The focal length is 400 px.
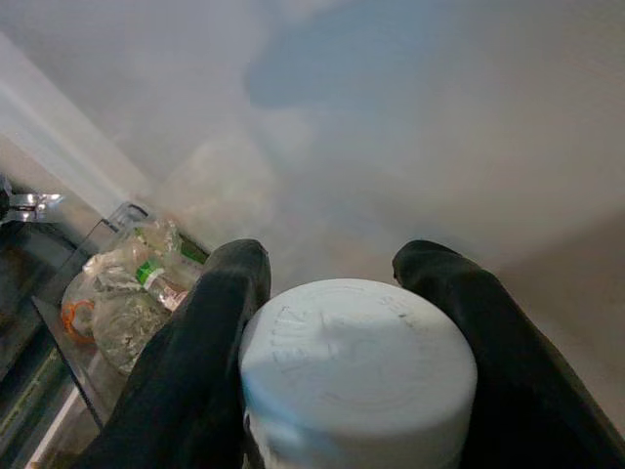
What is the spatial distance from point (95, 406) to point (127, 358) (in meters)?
0.039

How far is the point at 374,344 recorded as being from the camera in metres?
0.063

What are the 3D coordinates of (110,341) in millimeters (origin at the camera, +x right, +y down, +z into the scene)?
(-152, 85, 294)

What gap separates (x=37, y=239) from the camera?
50.3 centimetres

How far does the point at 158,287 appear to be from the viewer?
0.298 metres

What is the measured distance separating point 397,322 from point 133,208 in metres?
0.329

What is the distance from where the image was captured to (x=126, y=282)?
0.306 metres

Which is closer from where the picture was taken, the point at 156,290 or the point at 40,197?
the point at 156,290

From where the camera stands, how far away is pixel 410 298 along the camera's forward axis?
7.1 cm

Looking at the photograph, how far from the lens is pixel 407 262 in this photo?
0.092 meters

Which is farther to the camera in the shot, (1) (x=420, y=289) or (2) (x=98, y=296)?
(2) (x=98, y=296)

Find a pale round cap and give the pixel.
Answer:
(356,366)

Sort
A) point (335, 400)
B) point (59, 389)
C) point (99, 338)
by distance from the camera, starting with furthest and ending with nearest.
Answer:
point (59, 389), point (99, 338), point (335, 400)

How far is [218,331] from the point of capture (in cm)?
6.1

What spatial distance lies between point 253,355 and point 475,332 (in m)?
0.036

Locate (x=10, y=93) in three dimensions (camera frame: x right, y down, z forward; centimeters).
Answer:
(-21.9, -10.0, 28.3)

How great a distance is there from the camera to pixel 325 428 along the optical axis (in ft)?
0.172

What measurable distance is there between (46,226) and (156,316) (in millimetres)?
311
